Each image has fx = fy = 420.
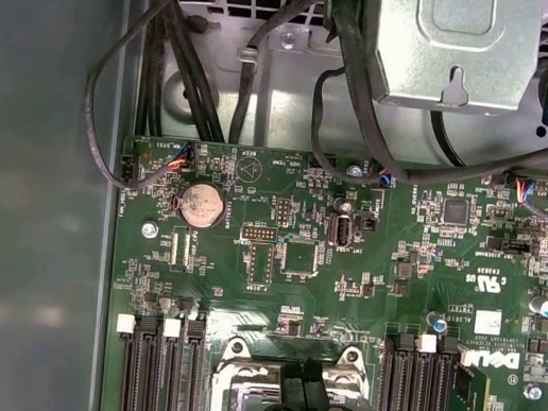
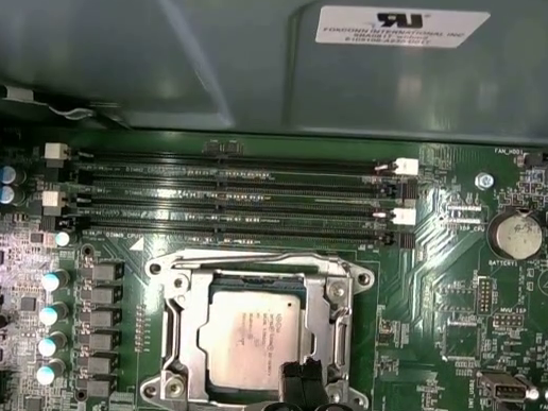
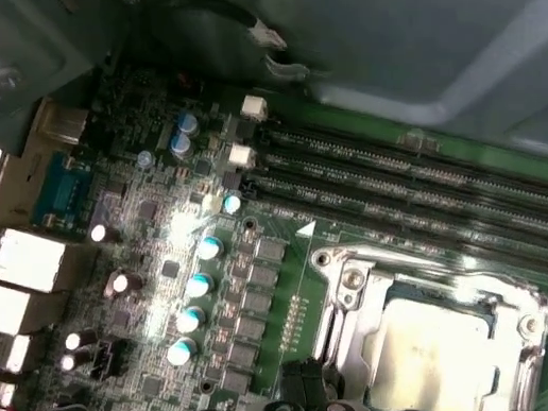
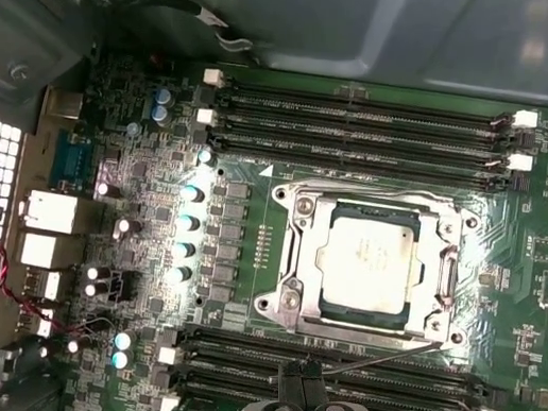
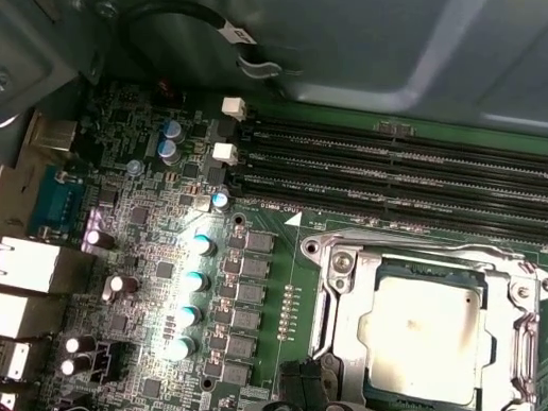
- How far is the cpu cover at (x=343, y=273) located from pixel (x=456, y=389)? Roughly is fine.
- 0.06 m
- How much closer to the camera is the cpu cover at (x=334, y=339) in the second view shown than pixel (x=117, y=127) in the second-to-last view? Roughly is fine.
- 0.04 m
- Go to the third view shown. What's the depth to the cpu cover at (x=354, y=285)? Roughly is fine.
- 0.16 m
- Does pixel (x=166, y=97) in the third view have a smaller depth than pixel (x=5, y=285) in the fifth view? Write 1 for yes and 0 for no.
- 0
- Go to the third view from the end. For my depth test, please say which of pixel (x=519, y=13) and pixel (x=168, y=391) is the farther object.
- Pixel (x=168, y=391)
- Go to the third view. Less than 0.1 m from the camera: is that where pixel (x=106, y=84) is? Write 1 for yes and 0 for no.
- 0
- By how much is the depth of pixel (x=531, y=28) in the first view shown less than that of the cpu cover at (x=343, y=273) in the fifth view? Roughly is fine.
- 0.04 m
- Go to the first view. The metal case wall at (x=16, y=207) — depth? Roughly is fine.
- 0.12 m
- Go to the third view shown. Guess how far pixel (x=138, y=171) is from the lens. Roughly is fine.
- 0.18 m
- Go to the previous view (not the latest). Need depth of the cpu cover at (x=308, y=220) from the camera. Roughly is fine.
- 0.21 m
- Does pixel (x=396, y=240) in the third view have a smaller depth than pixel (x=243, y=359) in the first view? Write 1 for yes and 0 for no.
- 1
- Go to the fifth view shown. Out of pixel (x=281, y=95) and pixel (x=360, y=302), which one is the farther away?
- Pixel (x=281, y=95)
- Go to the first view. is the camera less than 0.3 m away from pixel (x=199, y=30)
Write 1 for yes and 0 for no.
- 1
